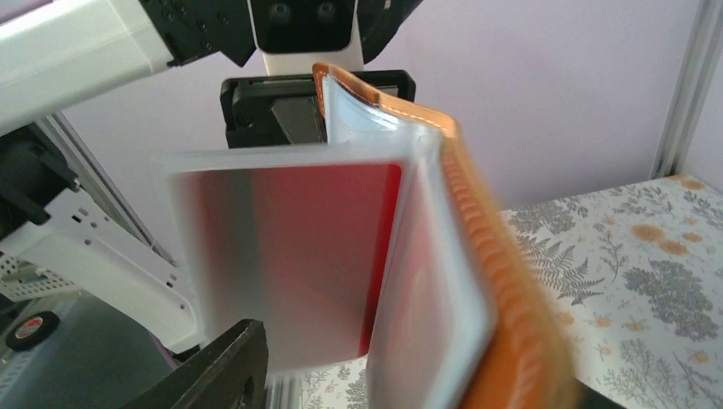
greater camera distance (the point at column 112, row 54, the point at column 163, row 282) = The point at column 163, row 282
estimated depth of the point at column 263, row 37 = 16.4cm
the point at column 127, row 147 camera depth = 62.6cm
the point at column 171, row 39–the point at column 266, row 121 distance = 10.9cm
camera depth of the point at column 49, row 328 = 67.9cm
depth reading for the point at column 266, row 121 = 17.4cm
the point at column 163, row 282 to the point at column 263, row 37 straight line = 30.3cm
depth reading for the point at column 171, row 39 = 22.5cm
